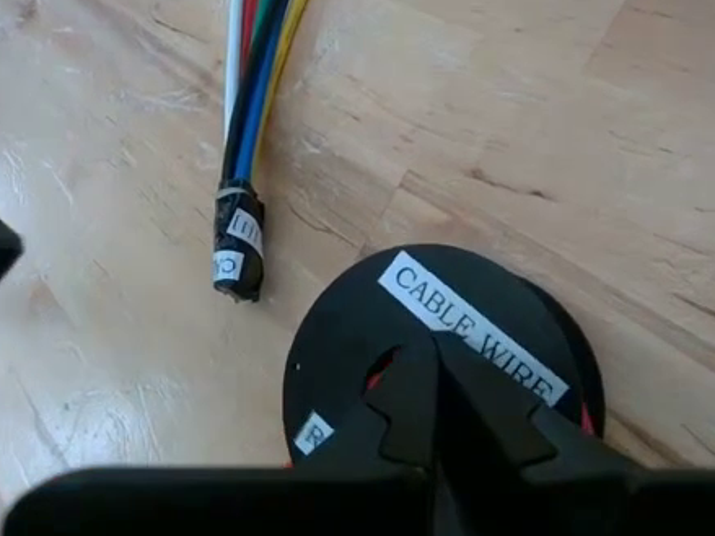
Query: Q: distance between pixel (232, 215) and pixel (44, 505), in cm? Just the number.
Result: 10.9
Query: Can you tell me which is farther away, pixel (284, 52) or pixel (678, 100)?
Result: pixel (284, 52)
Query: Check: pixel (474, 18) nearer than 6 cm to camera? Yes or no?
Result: No
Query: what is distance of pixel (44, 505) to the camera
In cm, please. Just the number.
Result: 3.6
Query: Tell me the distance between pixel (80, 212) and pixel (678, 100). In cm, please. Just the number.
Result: 18.6
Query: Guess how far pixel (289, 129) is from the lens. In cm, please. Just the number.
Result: 14.9
